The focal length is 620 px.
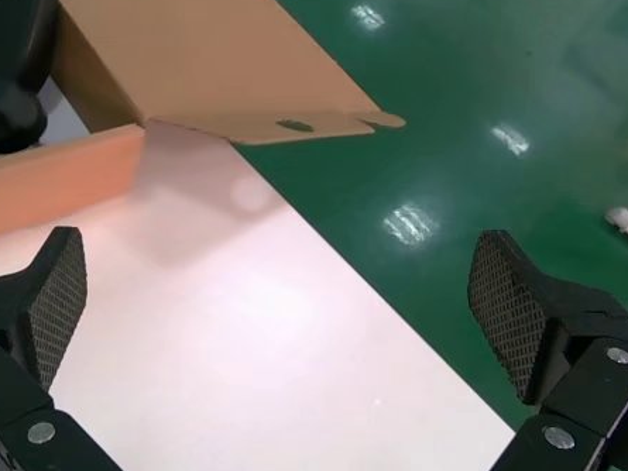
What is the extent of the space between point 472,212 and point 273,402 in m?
1.450

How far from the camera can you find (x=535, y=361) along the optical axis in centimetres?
12.5

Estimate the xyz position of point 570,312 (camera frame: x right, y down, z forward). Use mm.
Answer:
(47, 14, 120)

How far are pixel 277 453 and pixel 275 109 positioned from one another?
0.193 m

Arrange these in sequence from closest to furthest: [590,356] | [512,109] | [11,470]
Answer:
[11,470] < [590,356] < [512,109]

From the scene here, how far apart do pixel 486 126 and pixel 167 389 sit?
1823mm

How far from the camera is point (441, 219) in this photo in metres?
1.607

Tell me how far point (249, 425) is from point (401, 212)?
4.311ft

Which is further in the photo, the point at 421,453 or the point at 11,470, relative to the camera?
the point at 421,453

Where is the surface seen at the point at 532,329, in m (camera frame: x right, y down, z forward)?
(0.042, 0.018, 0.125)

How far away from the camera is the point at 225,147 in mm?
378

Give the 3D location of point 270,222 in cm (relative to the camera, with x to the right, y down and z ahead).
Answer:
(-2.6, -0.8, 35.7)

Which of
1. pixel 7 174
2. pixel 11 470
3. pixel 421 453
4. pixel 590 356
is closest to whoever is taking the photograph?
pixel 11 470

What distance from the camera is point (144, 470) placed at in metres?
0.247

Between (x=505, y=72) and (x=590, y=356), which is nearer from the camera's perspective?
(x=590, y=356)

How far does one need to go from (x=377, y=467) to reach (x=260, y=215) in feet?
0.486

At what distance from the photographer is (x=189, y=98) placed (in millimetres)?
320

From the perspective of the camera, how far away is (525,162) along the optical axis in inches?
74.88

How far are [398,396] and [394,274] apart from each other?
1.114 metres

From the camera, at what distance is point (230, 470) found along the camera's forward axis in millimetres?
262

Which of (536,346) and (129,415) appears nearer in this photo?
(536,346)

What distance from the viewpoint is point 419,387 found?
0.330m

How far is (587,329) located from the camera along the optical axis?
116mm
